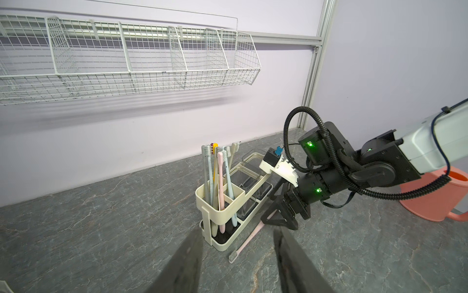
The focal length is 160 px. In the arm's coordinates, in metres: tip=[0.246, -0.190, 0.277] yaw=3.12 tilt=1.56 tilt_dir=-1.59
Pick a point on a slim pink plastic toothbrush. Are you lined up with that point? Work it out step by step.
Slim pink plastic toothbrush: at (220, 154)
Going straight down, the gripper lands: below the picture
Error right in the picture ≈ -0.026 m
Error up in the picture ≈ 0.190 m
Picture right, in the arm's axes = (cos(yaw), sin(yaw)) = (cos(3.12), sin(3.12)) = (-1.000, 0.022)
Picture up, in the arm's axes = (-sin(yaw), cos(yaw)) = (-0.022, -1.000)
Move = error right × picture right + error up × picture up = -0.026 × (-1.000, 0.022) + 0.190 × (-0.022, -1.000) = (0.022, -0.191) m
Goal = tip + move = (0.246, -0.190) + (0.022, -0.191) = (0.268, -0.381) m
Length of the move = √(0.022² + (-0.191)²) = 0.192 m
Lined up (within 0.02 m)? 0.192 ≥ 0.02, so no
